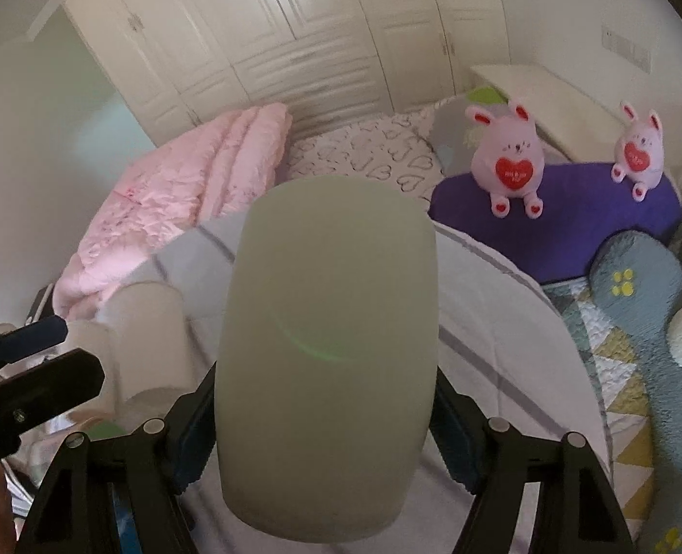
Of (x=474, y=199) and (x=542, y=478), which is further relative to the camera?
(x=474, y=199)

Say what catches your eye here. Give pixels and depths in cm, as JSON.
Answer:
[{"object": "pale green cup", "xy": [329, 354], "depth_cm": 7.1}]

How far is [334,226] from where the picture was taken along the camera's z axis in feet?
0.269

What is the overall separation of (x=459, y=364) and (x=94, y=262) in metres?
1.032

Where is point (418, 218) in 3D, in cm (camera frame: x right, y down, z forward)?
(2.5, -1.9, 9.5)

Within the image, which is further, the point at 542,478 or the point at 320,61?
the point at 320,61

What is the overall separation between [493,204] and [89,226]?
58.99 inches

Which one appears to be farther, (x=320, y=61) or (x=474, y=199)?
(x=320, y=61)

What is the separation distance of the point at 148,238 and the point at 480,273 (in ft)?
2.754

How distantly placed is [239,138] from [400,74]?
39.66 inches

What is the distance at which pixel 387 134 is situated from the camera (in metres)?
1.127

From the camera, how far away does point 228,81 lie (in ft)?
4.567

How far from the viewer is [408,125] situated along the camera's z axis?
1118mm

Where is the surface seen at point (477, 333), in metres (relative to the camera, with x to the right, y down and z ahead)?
(0.081, 0.033, 0.163)

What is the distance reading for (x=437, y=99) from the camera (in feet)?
4.859

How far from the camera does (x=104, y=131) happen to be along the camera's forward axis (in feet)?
6.460

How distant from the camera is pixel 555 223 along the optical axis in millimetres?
381

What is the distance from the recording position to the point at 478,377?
148 millimetres
